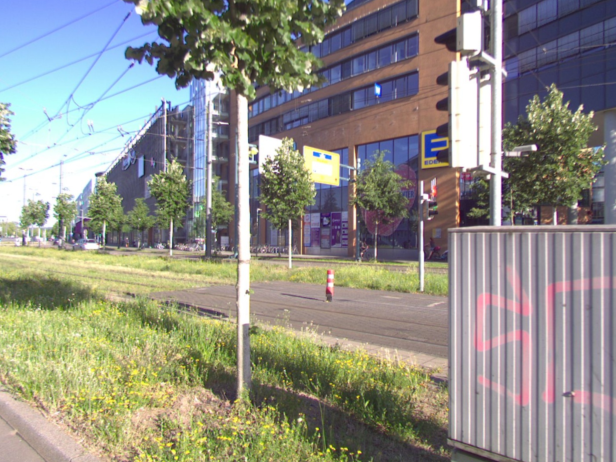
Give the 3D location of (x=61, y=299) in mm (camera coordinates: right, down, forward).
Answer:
(-5526, 1497, 9778)

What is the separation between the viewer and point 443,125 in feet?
14.3

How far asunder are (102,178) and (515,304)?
112 feet

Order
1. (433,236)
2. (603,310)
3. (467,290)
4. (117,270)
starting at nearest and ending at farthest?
(603,310) < (467,290) < (117,270) < (433,236)

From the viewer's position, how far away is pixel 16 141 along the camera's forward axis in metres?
12.1

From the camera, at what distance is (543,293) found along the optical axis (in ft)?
41.7

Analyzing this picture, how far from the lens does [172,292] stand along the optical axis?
44.4 ft

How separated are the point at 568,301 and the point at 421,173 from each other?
25628 millimetres

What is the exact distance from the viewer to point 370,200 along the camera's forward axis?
2953cm

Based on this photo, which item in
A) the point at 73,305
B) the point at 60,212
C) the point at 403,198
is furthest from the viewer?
the point at 60,212

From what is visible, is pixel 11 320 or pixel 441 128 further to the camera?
pixel 11 320

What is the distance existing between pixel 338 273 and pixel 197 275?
22.6 ft

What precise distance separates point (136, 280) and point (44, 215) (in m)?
42.5

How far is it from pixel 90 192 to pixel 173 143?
3710 centimetres

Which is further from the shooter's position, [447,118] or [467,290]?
[467,290]

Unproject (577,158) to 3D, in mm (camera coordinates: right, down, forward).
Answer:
(8320, -2168, 13305)

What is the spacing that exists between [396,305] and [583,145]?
8.43 metres

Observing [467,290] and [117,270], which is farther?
[117,270]

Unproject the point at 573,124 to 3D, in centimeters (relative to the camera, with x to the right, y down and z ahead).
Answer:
(812, -318, 1320)

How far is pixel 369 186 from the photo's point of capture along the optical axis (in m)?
29.1

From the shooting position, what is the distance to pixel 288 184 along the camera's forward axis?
67.1ft

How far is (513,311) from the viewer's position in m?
9.90

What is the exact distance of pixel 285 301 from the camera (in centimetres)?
1143
